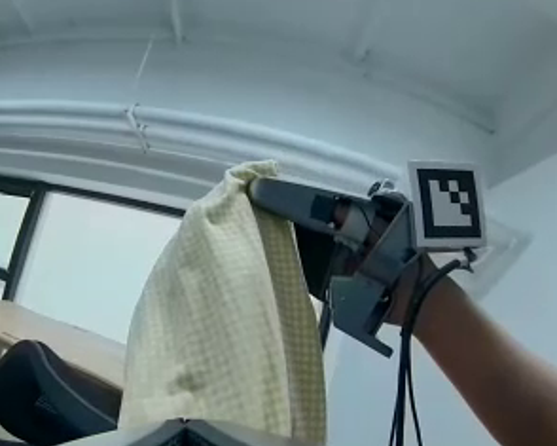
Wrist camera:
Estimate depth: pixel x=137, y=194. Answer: About 213.1 cm from the camera.
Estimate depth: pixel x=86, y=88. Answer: About 204.3 cm from the camera.
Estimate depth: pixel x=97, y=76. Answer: About 209.5 cm from the camera.
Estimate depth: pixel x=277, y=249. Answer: About 27.3 cm from the camera.
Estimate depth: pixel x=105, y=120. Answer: About 156.5 cm from the camera.
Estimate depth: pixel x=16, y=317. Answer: About 115.9 cm from the camera.
